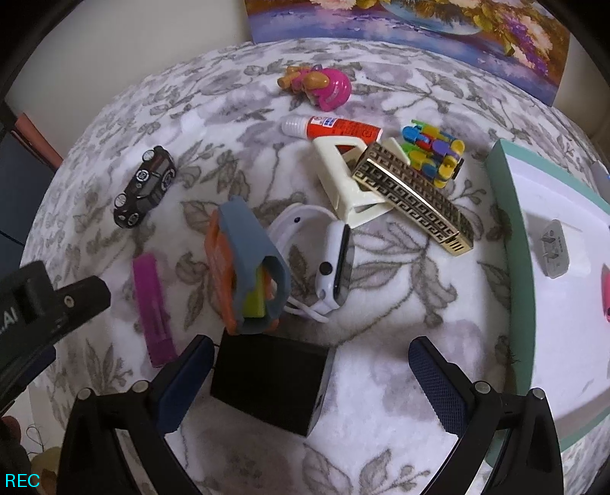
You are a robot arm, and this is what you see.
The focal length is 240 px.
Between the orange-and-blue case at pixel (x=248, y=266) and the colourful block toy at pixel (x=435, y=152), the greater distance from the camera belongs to the colourful block toy.
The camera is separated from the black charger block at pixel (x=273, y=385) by 8.8 cm.
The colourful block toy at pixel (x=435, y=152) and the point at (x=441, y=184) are 2.7 cm apart.
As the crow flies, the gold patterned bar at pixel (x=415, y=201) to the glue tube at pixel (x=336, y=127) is 8.0 cm.
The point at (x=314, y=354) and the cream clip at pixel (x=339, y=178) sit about 8.4 cm from each other.
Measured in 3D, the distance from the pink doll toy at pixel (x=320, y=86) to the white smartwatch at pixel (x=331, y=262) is 15.1 cm.
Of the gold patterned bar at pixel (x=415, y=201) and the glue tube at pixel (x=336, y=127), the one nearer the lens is the gold patterned bar.
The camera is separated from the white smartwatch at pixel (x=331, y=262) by 9.7 cm.
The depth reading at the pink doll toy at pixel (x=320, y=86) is 14.5 cm.
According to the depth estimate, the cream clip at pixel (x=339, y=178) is 11.3 cm from the camera.
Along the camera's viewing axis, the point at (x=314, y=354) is 8.9 cm out.
